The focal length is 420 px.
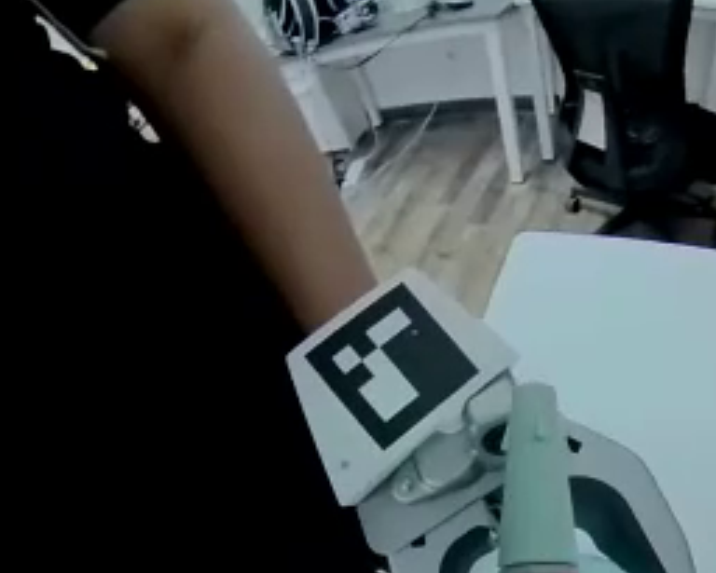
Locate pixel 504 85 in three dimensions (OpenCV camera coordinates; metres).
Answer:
(0.509, -0.830, 1.706)

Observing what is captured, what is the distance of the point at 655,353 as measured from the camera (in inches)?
14.44

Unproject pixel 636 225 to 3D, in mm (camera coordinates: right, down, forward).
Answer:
(961, -295, 1395)

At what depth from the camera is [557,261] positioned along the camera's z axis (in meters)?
0.517

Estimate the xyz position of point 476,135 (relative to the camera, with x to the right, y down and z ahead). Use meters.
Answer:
(0.585, -0.846, 2.397)

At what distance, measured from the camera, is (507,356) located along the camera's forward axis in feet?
0.578

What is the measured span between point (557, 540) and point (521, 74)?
2544 mm

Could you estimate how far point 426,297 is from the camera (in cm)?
19.6

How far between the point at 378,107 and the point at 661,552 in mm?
3058

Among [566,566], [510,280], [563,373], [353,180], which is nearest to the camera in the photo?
[566,566]

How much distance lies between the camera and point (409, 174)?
2351mm

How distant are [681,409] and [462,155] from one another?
7.028 feet

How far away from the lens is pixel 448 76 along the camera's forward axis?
256.1cm

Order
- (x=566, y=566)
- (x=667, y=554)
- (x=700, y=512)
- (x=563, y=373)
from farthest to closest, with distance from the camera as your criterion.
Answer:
(x=563, y=373) → (x=700, y=512) → (x=667, y=554) → (x=566, y=566)

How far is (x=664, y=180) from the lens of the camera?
3.325ft

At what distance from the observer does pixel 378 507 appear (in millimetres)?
175

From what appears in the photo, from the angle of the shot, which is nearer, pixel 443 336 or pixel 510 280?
pixel 443 336

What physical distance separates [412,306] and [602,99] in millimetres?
1174

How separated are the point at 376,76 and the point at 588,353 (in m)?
2.739

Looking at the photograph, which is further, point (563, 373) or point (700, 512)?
point (563, 373)

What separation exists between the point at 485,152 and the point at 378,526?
2299mm

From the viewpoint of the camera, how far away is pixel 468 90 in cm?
255.3

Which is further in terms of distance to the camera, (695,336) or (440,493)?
(695,336)
